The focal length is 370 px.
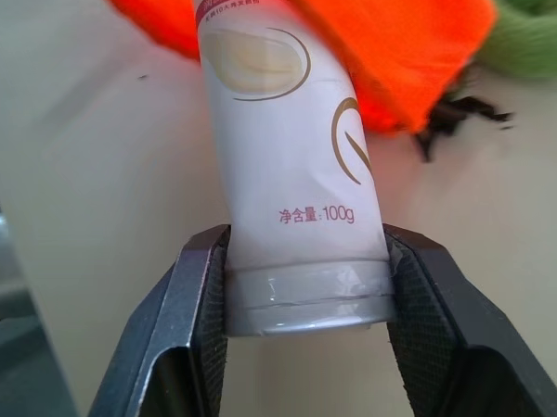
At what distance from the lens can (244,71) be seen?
91 mm

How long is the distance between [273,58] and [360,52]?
31 millimetres

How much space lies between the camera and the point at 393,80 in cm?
10.9

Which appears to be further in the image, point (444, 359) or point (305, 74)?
point (305, 74)

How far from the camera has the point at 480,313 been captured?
2.43 inches

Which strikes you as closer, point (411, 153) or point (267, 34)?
point (267, 34)

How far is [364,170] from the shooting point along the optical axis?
9.0cm

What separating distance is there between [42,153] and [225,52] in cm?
11.1

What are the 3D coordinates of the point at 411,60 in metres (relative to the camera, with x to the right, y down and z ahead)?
(0.040, -0.045, 0.111)

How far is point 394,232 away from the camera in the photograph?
90 millimetres

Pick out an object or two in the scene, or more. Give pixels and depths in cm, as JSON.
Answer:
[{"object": "white tube", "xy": [291, 173], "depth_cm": 8.4}]

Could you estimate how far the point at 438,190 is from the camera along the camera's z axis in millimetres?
135

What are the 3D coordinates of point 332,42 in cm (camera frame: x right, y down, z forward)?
(1.4, -4.4, 9.8)

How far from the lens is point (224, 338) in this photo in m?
0.081

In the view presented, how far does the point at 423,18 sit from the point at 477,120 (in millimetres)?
55

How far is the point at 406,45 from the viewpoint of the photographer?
0.361ft

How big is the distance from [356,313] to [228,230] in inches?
1.45

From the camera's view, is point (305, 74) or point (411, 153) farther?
point (411, 153)
